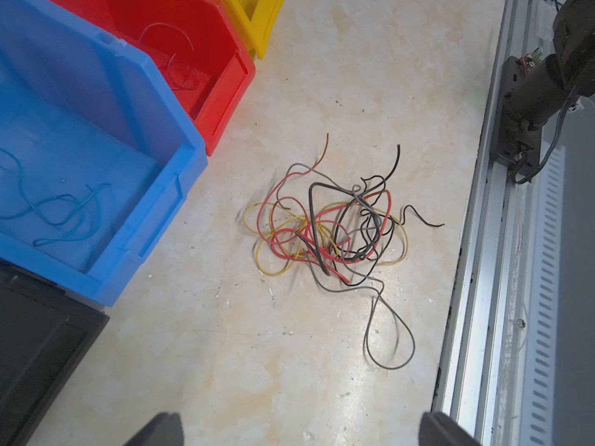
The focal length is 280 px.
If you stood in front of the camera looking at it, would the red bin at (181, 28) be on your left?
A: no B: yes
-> A
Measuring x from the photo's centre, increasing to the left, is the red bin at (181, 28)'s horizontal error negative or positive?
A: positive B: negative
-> A
